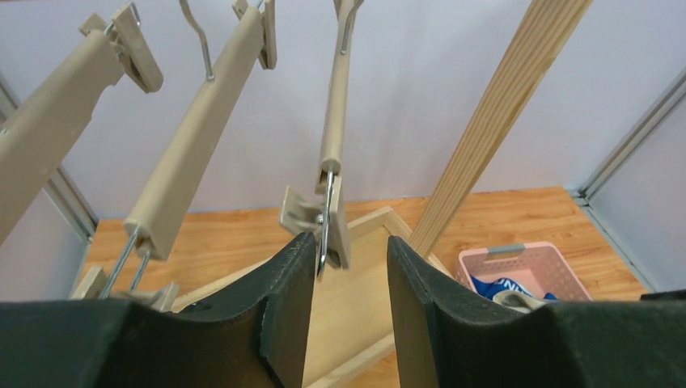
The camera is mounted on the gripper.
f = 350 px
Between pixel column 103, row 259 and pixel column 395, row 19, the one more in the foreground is pixel column 395, row 19.
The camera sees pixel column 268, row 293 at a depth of 84 millimetres.
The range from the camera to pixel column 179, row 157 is 161 millimetres.
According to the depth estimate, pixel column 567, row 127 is 763 millimetres from the camera.
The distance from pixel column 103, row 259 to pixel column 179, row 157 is 618 millimetres.
